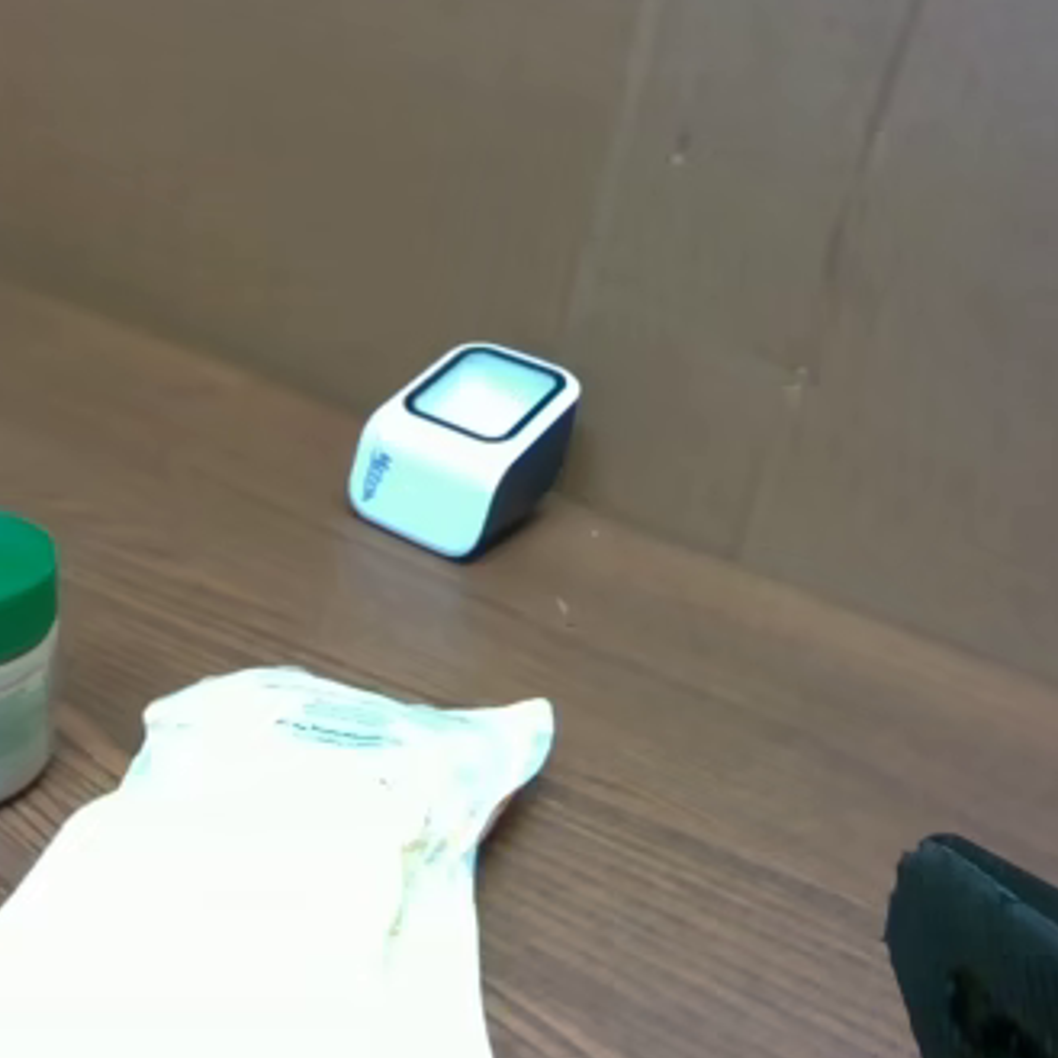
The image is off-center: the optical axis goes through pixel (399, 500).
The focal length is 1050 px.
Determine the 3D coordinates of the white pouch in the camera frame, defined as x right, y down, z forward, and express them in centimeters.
(-4.6, 12.1, 29.1)
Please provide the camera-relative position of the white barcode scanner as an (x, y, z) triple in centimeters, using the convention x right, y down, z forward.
(3.8, -3.6, 57.5)
